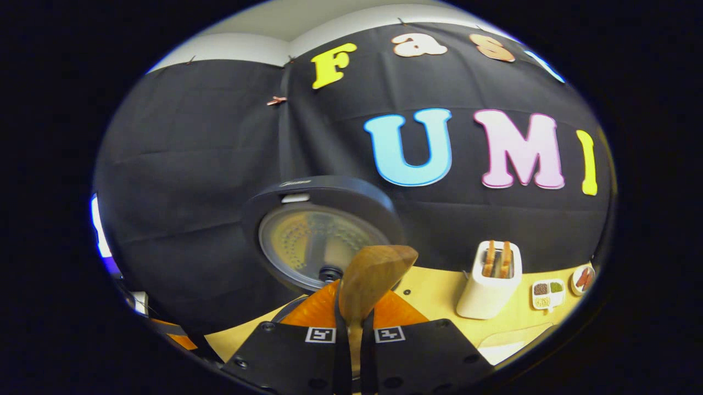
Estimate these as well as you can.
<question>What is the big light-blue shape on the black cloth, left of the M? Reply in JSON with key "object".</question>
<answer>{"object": "letter U"}</answer>
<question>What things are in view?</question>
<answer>Wooden utensil, gripper, big letters, dark curtain, round dark object, white container, small dishes, table</answer>
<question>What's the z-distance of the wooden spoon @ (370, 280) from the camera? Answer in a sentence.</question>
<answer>I'd say 8.4 cm.</answer>
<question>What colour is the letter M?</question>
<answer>The letter M is pink.</answer>
